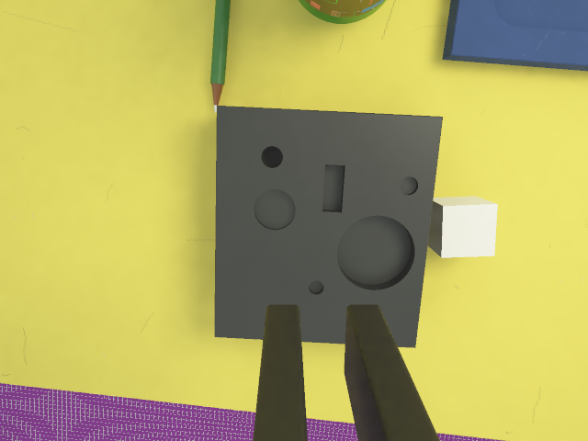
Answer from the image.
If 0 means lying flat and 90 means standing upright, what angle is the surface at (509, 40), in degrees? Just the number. 0
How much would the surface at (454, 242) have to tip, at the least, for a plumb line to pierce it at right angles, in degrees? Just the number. 0
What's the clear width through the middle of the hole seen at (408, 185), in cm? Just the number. 1.0
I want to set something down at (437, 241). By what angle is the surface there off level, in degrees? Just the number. 89
